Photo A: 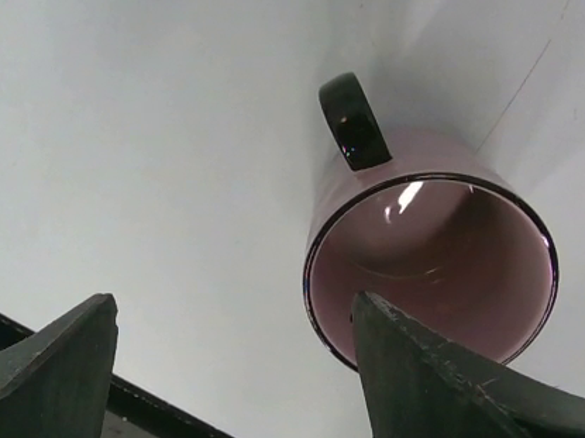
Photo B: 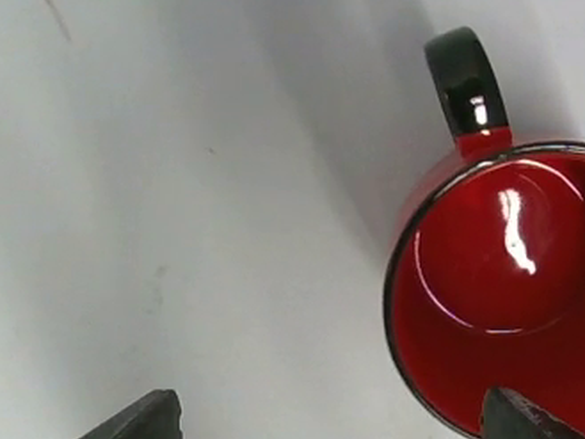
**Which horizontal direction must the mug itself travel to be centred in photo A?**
Left

